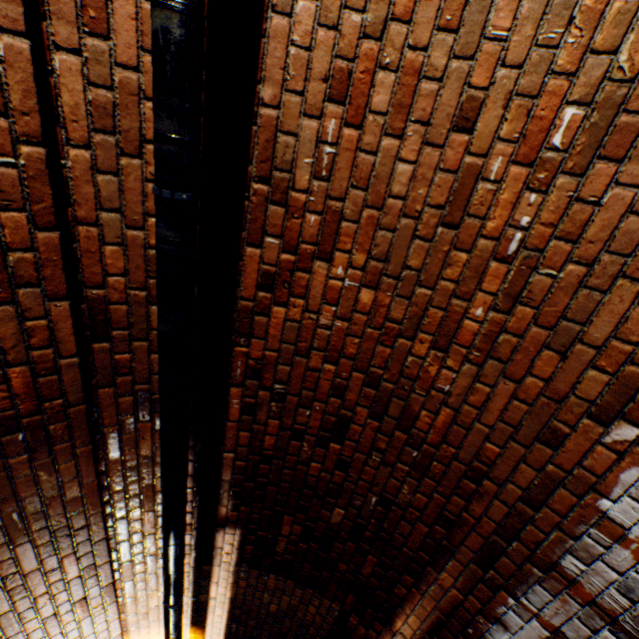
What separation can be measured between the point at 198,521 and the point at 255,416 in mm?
1292

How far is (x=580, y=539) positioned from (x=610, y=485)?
1.17 ft

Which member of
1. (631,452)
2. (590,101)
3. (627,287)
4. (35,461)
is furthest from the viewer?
(35,461)

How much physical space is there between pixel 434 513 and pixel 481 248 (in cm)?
173

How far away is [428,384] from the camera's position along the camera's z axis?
6.08ft

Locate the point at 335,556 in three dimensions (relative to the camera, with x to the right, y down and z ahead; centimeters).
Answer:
(14, 203, 274)

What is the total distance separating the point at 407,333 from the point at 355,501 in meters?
1.45

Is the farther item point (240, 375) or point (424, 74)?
point (240, 375)

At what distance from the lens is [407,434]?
2.03 meters

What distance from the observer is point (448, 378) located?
5.87ft

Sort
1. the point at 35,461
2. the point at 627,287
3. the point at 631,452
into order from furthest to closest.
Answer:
the point at 35,461 > the point at 631,452 > the point at 627,287

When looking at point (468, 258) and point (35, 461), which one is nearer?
point (468, 258)

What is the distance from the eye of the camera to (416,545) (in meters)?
2.28

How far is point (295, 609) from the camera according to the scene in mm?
3281

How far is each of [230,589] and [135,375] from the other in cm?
283

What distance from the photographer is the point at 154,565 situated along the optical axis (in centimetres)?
287

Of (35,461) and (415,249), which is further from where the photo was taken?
(35,461)

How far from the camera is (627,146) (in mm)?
1186

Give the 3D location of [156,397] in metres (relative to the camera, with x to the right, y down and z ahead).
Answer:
(-1.03, 0.49, 2.01)

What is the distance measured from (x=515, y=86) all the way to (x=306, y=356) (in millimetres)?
1609

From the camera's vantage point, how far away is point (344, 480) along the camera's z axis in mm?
2367

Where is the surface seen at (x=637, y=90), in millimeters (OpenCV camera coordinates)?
(1128, -812, 1133)

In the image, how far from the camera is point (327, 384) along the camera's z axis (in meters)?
2.05
